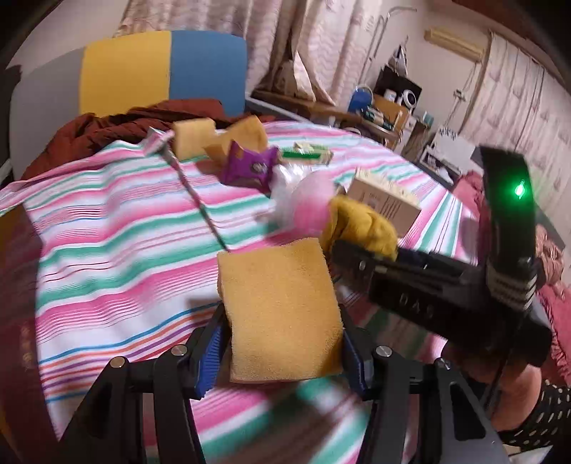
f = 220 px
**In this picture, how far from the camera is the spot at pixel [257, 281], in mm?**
107 millimetres

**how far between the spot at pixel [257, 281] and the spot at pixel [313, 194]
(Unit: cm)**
11.1 centimetres

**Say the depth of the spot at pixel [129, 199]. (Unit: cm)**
19.9 centimetres

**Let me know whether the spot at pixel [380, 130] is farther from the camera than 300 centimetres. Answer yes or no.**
no

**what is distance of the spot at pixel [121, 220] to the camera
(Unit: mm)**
178 millimetres

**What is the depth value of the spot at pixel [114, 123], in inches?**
14.4 inches

